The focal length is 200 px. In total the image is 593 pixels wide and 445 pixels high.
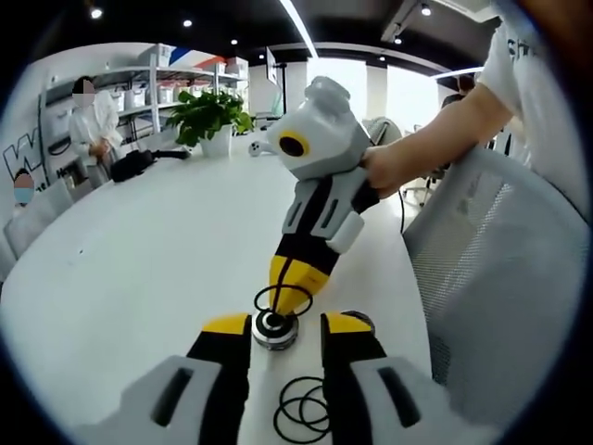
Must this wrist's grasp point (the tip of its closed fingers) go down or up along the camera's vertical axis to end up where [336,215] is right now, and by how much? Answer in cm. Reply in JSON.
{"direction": "up", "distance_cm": 6.6}

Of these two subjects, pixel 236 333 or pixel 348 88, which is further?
pixel 348 88

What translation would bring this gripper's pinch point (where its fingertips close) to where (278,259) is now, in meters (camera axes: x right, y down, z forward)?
(-0.016, -0.029, 0.051)

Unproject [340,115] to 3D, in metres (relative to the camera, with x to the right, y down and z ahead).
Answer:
(0.038, -0.087, 0.135)

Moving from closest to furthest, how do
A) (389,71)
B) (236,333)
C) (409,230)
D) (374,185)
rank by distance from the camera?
1. (236,333)
2. (374,185)
3. (409,230)
4. (389,71)

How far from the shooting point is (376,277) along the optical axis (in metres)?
0.21

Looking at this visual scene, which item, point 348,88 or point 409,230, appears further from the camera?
point 348,88

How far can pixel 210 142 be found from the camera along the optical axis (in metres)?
0.69

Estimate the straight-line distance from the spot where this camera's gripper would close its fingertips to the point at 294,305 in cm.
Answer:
2.9

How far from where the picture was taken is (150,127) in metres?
1.98

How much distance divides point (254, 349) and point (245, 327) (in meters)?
0.07

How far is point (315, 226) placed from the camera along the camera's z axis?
0.507 ft

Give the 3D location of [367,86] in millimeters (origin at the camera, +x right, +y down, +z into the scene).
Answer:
(2084, -3871, 4179)

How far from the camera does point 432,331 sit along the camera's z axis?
0.18 metres

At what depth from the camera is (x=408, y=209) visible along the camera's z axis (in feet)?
6.80

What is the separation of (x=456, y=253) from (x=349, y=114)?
222 mm

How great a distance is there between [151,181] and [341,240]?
2.226 feet

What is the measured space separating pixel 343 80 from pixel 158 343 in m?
5.99

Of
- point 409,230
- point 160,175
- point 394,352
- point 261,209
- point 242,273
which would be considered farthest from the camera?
point 160,175

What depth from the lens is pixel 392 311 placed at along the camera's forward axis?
0.562 feet

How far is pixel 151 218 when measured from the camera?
329mm

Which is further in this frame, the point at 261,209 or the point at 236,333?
the point at 261,209

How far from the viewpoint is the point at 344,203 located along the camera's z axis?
0.14 metres

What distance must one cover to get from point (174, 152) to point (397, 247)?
995 mm

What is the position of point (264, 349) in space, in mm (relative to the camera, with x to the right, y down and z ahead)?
(-25, 110, 145)

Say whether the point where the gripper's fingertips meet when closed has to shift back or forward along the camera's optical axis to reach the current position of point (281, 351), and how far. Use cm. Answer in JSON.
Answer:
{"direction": "forward", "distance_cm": 2.9}

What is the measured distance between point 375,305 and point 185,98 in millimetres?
871
